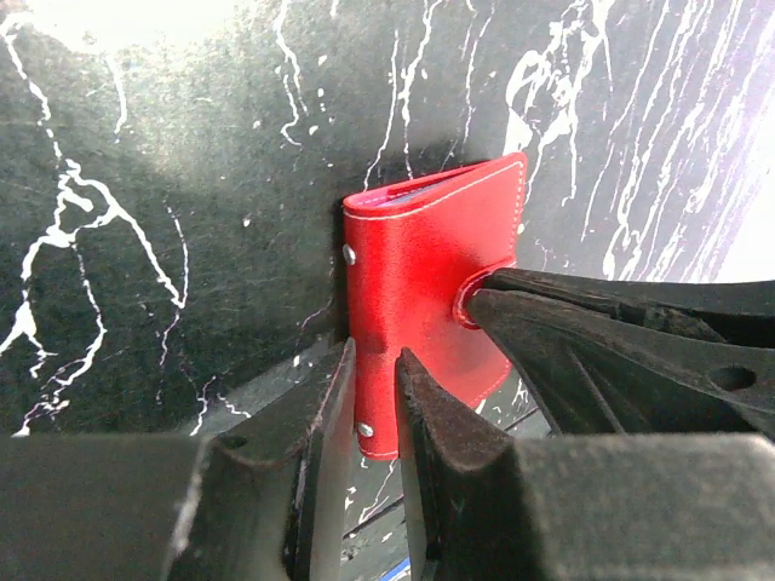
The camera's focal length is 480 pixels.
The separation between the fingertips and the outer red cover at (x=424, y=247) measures 37 mm.
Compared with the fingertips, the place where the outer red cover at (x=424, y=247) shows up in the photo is higher.
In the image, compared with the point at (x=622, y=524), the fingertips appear higher.
